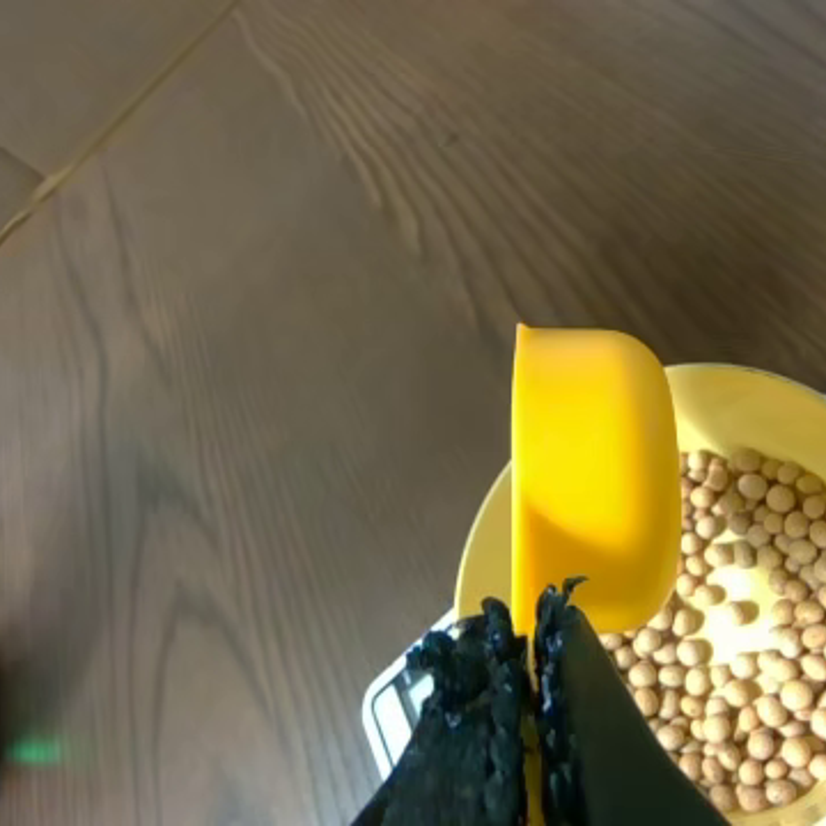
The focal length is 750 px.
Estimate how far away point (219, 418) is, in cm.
44.6
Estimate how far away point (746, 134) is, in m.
0.34
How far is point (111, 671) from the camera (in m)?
0.40
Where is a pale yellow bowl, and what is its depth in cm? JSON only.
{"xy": [744, 409], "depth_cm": 20.1}
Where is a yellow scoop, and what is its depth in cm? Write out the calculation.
Pixel: (595, 457)
Edges: (512, 479), (678, 479)
Span in pixels = 678 - 512 = 166 px
Real span ≈ 3.0 cm
Depth = focal length · real span / span in pixels = 750 · 3.0 / 166 = 13.6 cm
